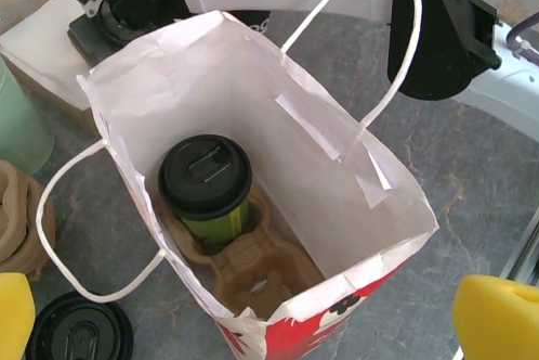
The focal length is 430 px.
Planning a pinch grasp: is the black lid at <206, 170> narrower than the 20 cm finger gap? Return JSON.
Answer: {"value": true}
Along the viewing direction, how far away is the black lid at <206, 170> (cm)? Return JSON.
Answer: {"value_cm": 39.4}
